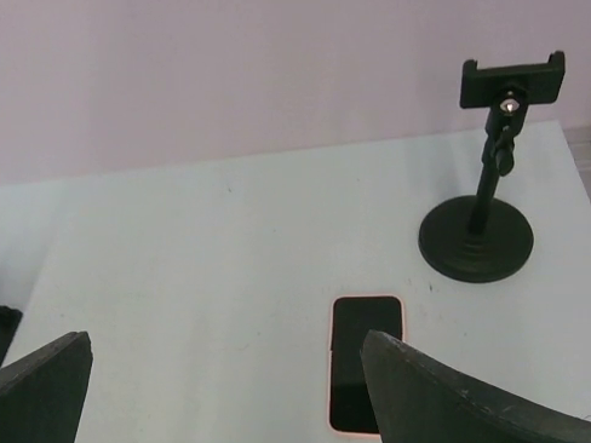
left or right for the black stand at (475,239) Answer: right
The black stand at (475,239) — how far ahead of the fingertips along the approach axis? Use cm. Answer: approximately 27cm
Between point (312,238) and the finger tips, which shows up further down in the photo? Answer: the finger tips
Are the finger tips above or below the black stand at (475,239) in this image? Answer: below
